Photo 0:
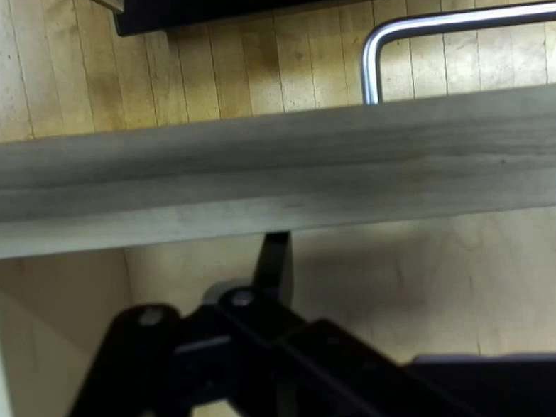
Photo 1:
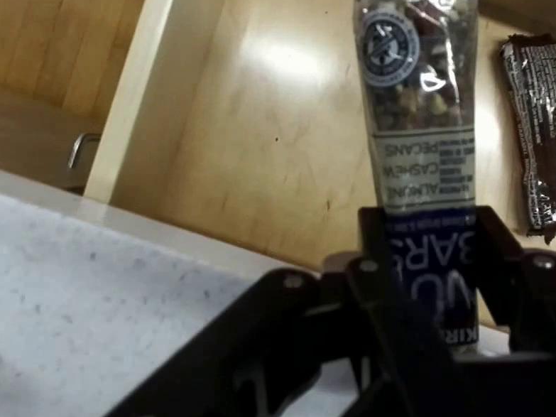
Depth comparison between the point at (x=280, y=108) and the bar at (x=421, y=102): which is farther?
point at (x=280, y=108)

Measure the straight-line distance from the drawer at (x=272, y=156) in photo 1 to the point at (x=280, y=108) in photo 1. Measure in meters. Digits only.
0.031

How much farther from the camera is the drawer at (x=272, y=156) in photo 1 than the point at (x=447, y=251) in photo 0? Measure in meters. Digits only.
0.107

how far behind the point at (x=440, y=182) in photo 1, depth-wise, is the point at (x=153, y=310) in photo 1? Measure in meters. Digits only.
0.045

